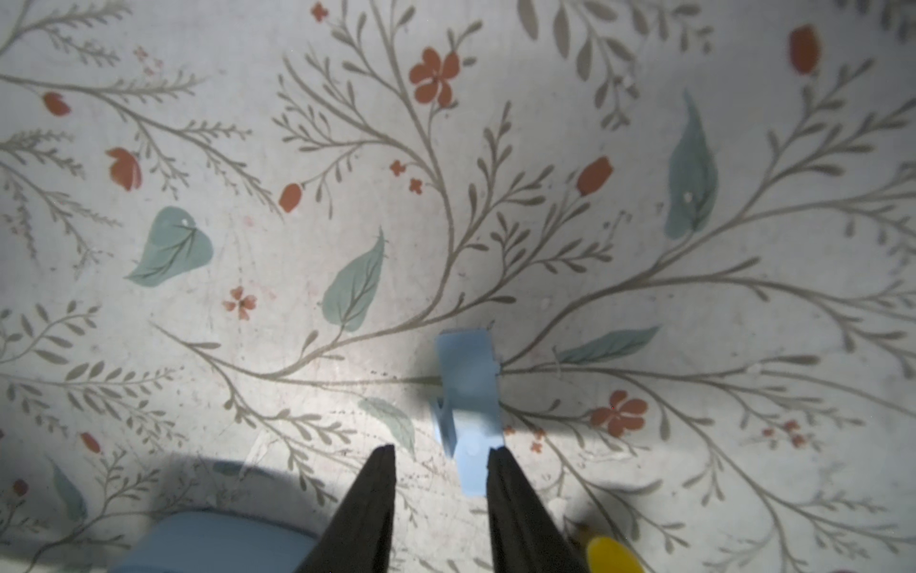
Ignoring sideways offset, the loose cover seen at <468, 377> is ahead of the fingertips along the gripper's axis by 0.019 meters.
